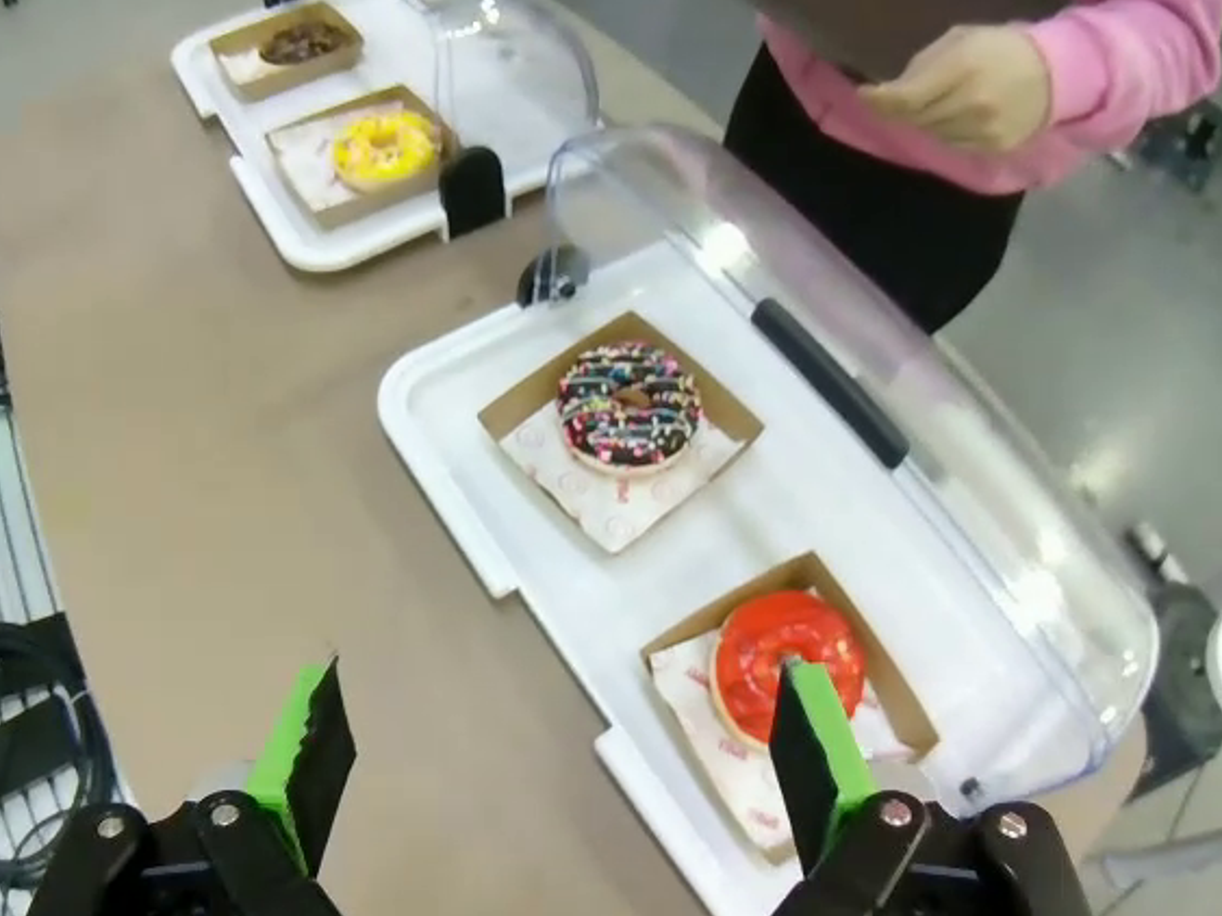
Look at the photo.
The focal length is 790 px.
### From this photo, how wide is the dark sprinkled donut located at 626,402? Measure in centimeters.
9.0 cm

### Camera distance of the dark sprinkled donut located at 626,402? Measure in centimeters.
51.1 cm

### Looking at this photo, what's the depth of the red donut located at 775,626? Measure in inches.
16.8 in

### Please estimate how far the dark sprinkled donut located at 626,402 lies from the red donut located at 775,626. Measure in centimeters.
17.5 cm

